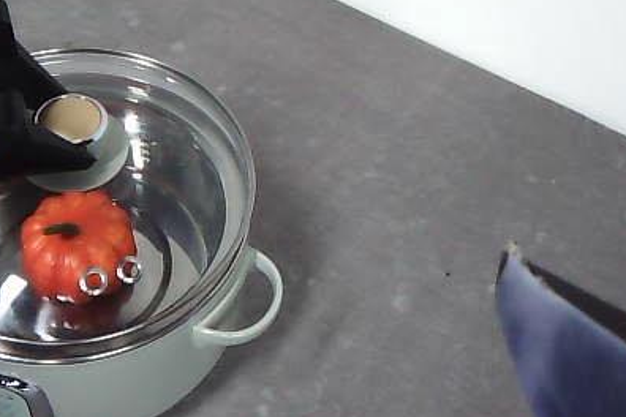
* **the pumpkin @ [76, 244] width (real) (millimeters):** 79
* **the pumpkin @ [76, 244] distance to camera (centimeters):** 48.0
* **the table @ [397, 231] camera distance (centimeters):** 65.5
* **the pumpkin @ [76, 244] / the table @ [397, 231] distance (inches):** 12.1
